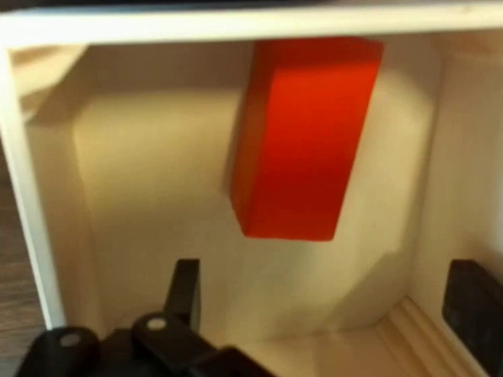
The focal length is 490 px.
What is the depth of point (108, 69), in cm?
14.8
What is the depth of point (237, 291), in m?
0.194
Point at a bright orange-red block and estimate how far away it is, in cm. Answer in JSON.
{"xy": [307, 146], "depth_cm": 14.3}
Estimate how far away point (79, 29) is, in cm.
9.0
